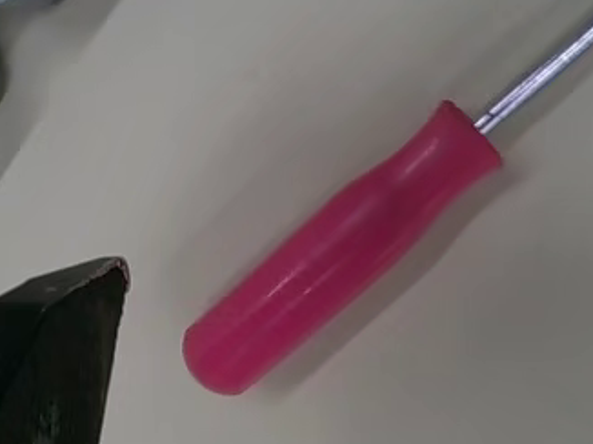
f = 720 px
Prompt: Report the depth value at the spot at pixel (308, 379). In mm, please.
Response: About 179 millimeters.

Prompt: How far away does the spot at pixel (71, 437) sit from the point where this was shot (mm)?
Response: About 78 millimeters.

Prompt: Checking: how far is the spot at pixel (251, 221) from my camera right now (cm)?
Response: About 18.1 centimeters.

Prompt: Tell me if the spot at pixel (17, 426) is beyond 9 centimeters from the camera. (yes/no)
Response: No.

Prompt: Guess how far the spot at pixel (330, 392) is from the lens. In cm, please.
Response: About 17.7 centimeters.

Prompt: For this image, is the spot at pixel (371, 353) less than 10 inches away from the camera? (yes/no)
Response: Yes.

